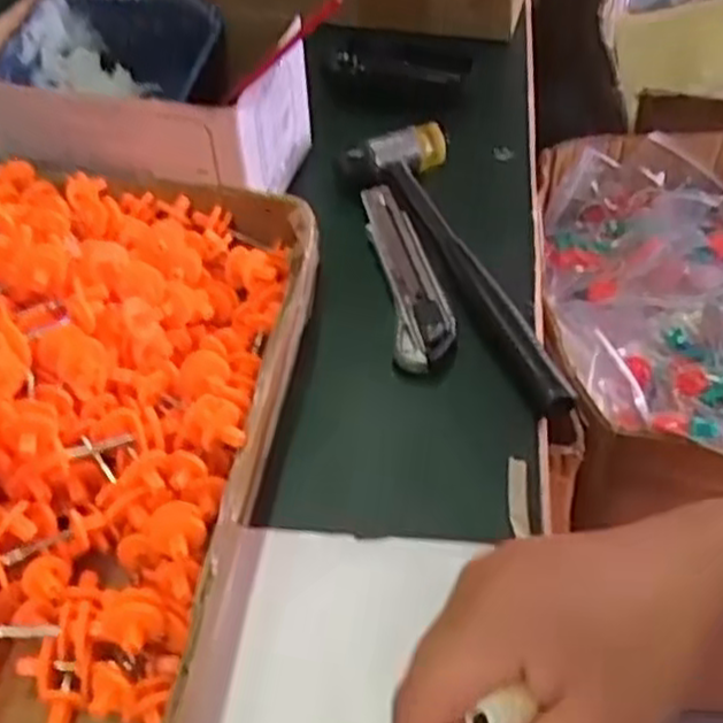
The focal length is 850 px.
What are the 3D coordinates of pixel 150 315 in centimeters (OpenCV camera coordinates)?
(-9.7, -2.1, 39.5)

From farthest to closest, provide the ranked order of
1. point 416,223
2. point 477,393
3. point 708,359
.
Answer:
1. point 708,359
2. point 477,393
3. point 416,223

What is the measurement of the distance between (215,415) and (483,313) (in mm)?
169

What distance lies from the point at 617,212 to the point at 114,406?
737 mm

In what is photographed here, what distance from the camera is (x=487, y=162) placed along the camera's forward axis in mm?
686

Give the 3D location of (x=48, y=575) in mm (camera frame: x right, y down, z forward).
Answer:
(-126, 86, 350)

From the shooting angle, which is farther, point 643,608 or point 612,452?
point 612,452

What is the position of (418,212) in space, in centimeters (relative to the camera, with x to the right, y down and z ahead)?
(3.6, -9.4, 52.6)

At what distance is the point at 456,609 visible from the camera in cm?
29.9

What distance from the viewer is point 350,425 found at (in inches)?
25.80

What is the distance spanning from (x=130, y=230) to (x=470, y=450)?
320mm

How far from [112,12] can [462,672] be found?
0.474 m

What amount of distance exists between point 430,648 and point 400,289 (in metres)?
0.235

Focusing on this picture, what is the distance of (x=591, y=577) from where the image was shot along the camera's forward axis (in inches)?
11.69

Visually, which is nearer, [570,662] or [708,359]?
[570,662]

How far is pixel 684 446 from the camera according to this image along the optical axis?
0.638 metres

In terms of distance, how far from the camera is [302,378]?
49.8cm

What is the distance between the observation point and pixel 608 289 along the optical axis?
0.833 metres

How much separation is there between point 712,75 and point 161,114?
881mm

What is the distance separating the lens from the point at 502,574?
299 millimetres

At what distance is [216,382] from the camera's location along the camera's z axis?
1.298ft

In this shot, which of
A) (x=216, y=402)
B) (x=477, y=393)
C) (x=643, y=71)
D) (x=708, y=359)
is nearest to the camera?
(x=216, y=402)

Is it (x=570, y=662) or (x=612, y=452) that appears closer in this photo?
(x=570, y=662)
